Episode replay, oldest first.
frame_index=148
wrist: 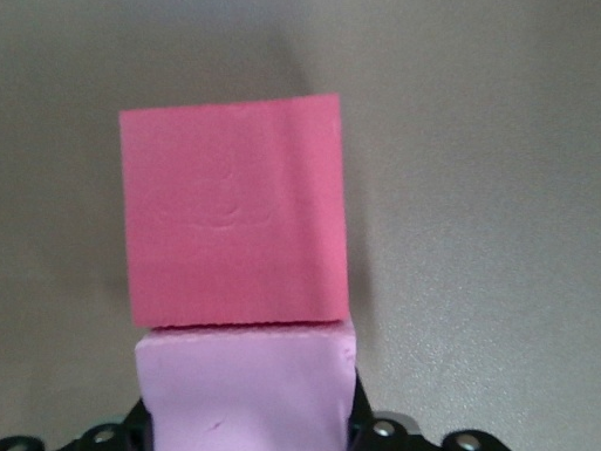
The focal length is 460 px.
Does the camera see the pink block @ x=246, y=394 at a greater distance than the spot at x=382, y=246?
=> nope
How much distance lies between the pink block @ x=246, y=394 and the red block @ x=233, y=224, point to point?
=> Looks like 1.9 inches.
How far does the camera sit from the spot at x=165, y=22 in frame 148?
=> Roughly 7.0 inches from the viewpoint.
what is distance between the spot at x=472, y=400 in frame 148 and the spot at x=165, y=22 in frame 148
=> Roughly 7.6 inches.
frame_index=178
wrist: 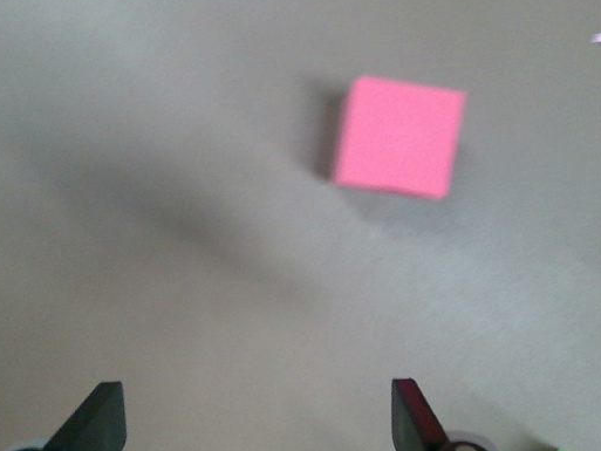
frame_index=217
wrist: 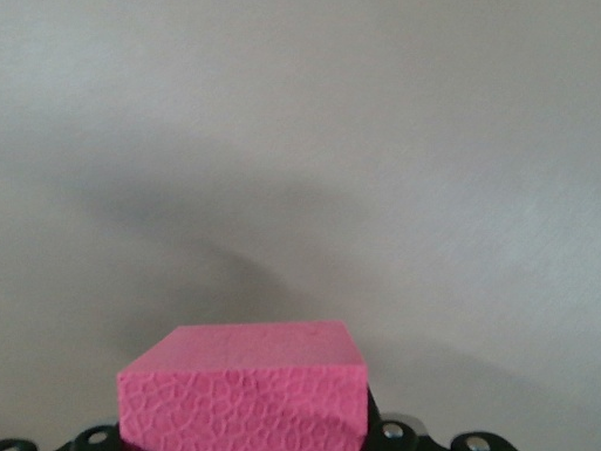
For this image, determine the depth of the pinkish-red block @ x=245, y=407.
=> Maybe 4.4 inches.
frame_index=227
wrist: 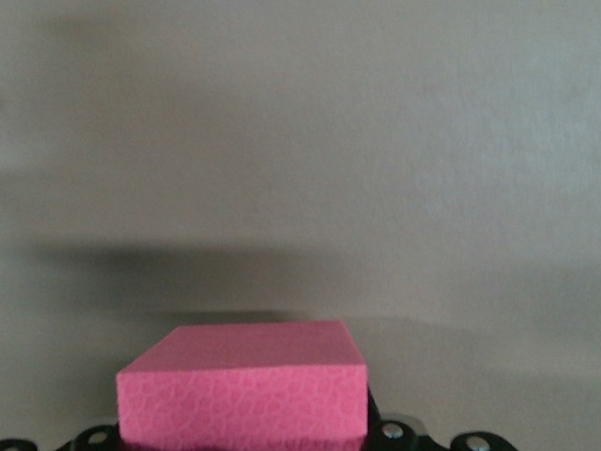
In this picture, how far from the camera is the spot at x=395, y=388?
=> Depth: 8.3 inches.
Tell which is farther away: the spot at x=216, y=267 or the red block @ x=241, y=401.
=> The more distant is the spot at x=216, y=267.
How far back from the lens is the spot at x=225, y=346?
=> The camera is 5.2 inches from the spot at x=225, y=346.
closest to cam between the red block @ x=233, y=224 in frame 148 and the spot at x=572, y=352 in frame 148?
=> the red block @ x=233, y=224 in frame 148
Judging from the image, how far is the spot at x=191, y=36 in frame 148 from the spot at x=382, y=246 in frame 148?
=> Close to 4.4 inches.
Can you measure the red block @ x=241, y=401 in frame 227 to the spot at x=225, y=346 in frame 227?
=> I'd say 1.1 inches.
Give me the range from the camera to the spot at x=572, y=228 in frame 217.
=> About 9.1 inches from the camera.
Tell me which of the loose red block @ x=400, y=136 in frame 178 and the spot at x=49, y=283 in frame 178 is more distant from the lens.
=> Probably the spot at x=49, y=283 in frame 178.
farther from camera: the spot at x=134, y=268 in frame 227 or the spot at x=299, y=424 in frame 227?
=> It's the spot at x=134, y=268 in frame 227.
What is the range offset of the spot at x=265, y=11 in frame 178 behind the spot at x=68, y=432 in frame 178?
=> It's 7.2 inches deeper.
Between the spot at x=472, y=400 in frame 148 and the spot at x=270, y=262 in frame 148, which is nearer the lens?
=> The nearer one is the spot at x=270, y=262 in frame 148.
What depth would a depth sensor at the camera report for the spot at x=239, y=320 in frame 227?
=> It's about 8.6 inches away.
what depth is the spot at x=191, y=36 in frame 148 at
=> Roughly 7.0 inches from the viewpoint.
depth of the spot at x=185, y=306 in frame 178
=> Roughly 12.2 inches.
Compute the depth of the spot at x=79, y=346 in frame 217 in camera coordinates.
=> 10.6 inches or so.
